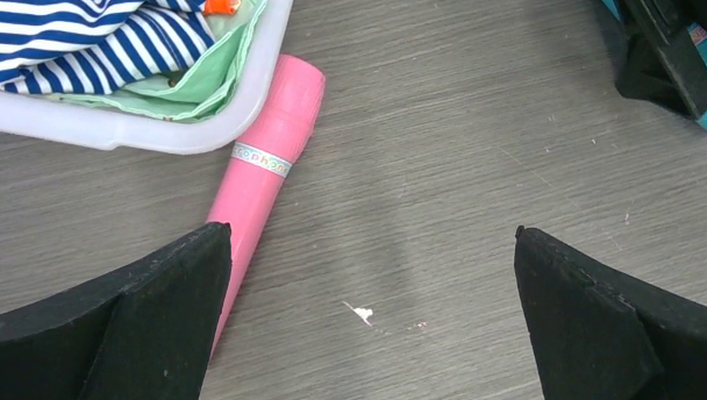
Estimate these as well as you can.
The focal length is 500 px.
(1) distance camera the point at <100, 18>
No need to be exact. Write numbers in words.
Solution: Nine inches
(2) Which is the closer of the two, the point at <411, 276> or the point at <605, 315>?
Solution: The point at <605, 315>
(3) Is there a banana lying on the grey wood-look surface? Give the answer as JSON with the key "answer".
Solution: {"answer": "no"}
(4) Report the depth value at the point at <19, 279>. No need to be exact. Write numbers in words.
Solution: Thirteen inches
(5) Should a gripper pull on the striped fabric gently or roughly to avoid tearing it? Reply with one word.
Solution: Gently
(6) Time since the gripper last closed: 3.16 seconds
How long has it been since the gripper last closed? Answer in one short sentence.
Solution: It has been 3.16 seconds since the gripper last closed.
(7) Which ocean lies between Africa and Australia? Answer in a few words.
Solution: The Indian Ocean
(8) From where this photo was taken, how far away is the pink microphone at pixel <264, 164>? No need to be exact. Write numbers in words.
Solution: Twelve inches
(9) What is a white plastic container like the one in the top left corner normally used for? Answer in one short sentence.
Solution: It is normally used for holding and storing things.
